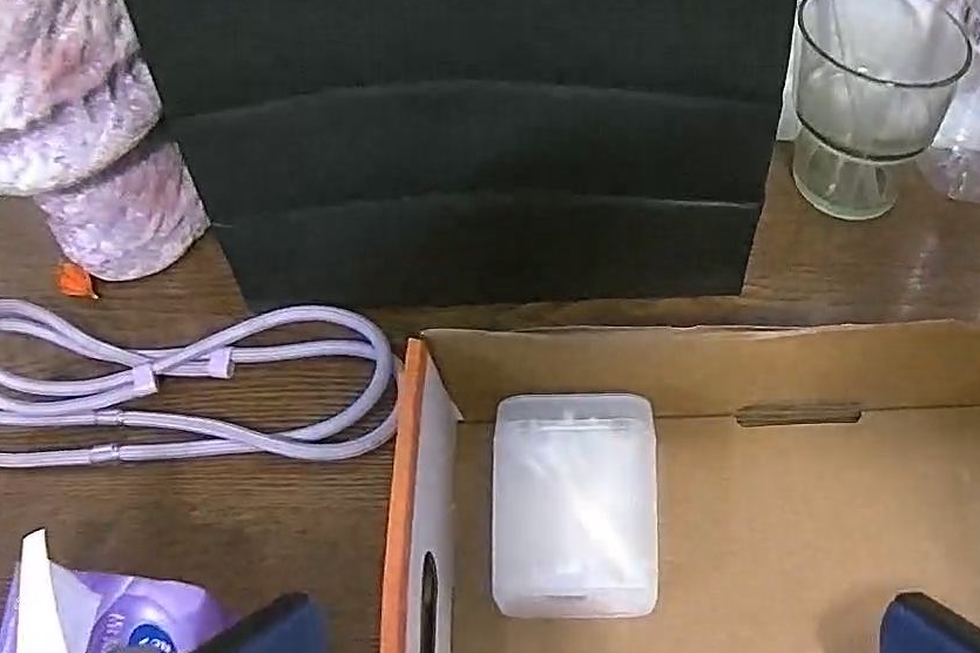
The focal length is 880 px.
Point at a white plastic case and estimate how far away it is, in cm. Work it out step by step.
Pixel: (574, 505)
Endpoints: (573, 395), (573, 619)
Apparent size = 619 - 395 = 224 px
Physical size ≈ 8.9 cm
Depth = focal length · physical size / apparent size = 880 · 8.9 / 224 = 35.0 cm
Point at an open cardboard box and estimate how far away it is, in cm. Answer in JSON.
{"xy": [400, 540], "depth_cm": 29.1}
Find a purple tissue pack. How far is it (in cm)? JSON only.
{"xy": [105, 623], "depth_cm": 27.4}
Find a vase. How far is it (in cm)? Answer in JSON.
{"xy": [46, 94], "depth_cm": 30.8}
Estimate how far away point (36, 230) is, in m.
0.462
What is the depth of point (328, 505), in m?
0.376
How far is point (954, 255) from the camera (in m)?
0.446
